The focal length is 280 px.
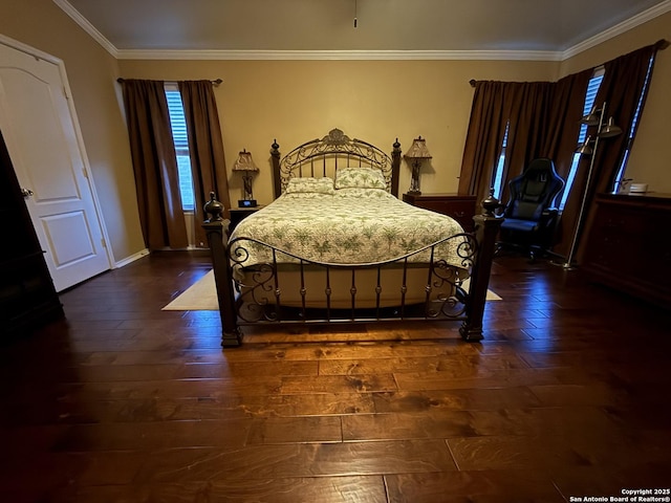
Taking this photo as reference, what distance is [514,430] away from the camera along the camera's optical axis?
1216mm

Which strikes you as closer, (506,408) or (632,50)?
(506,408)

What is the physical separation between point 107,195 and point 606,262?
5.37 meters

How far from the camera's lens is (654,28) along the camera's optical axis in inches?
103

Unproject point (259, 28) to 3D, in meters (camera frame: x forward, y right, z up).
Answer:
(3.15, -0.87, 2.54)

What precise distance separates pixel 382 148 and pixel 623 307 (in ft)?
10.0

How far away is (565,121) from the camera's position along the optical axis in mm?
3432

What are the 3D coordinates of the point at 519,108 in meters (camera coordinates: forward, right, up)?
(3.67, 2.45, 1.90)

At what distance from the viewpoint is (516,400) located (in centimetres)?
137

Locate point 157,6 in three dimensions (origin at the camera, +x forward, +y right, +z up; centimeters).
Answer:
(281, -181, 249)

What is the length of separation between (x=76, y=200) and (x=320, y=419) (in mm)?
3350

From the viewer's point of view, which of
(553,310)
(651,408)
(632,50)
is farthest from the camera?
(632,50)

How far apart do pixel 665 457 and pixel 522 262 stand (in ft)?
8.61

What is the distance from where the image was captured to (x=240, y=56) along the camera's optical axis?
11.6 feet

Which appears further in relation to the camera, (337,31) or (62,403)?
(337,31)

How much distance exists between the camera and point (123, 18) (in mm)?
2959

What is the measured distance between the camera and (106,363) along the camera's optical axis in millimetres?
1663

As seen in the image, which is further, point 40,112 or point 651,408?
point 40,112

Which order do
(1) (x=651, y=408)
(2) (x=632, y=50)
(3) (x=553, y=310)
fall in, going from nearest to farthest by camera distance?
(1) (x=651, y=408) < (3) (x=553, y=310) < (2) (x=632, y=50)

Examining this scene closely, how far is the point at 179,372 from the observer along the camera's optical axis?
5.19 feet

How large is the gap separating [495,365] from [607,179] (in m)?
2.76

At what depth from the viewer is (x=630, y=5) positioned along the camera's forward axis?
265cm

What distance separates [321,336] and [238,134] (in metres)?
3.15
